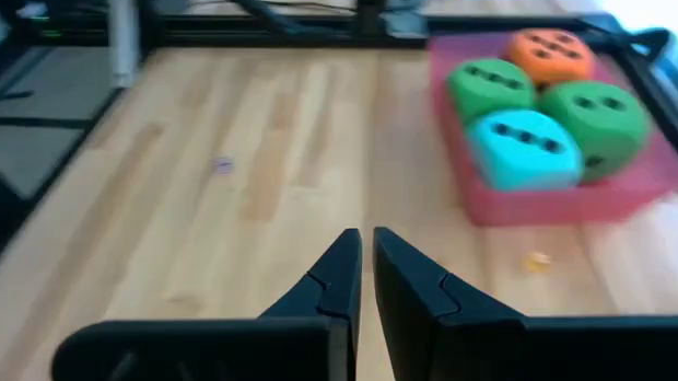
**Question:** How much farther from the camera is point (127,103) than point (354,226)? Tell me briefly.
**Answer:** It's 142 mm farther away.

**Question:** Find which of point (643,269) and point (453,324) lies farther from the camera. Tell me briefly.
**Answer:** Point (643,269) is further.

**Question:** how much farther is point (406,58) compared to point (524,241)
Tell me briefly.
**Answer:** About 198 mm further away.

**Question:** Depth to point (497,164), please. Tell me briefly.
**Answer:** Depth: 311 mm.

**Question:** I need the actual distance from point (127,103) to point (497,164), not the on-screen one. Tell me briefly.
**Answer:** Roughly 500 mm in a straight line.

**Question:** Point (643,269) to point (524,241), how far? Tell me briefly.
**Answer:** About 104 mm.

